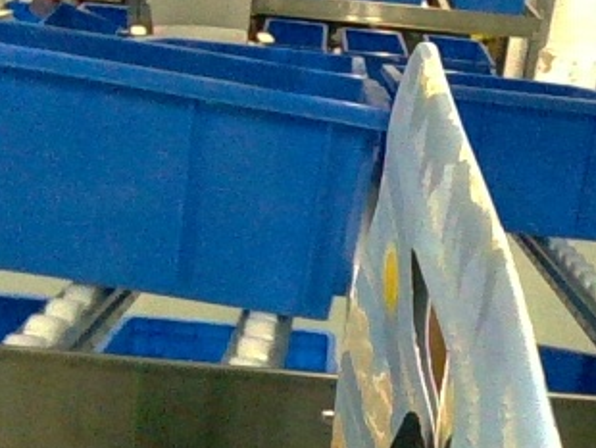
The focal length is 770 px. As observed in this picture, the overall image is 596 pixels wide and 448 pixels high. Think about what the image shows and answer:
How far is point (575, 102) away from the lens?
2.781 feet

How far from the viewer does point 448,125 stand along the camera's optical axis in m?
0.10

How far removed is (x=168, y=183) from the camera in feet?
1.90

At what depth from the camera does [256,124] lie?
1.842 feet

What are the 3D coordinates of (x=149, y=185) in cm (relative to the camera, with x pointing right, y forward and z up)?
(-10.9, 58.1, 2.8)

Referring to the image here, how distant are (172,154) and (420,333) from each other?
49.3 cm

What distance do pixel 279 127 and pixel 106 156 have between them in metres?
0.13

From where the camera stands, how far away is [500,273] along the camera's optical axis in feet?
0.25

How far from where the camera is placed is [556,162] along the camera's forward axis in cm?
87.6

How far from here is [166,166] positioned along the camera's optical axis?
57.6 cm

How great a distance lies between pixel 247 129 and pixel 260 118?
13 millimetres

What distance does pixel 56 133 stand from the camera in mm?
577

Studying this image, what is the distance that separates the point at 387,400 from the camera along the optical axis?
11.6 cm

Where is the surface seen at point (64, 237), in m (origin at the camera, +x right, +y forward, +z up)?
(-0.176, 0.602, -0.011)

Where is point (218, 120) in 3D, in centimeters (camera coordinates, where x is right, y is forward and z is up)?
(-5.6, 56.2, 7.4)
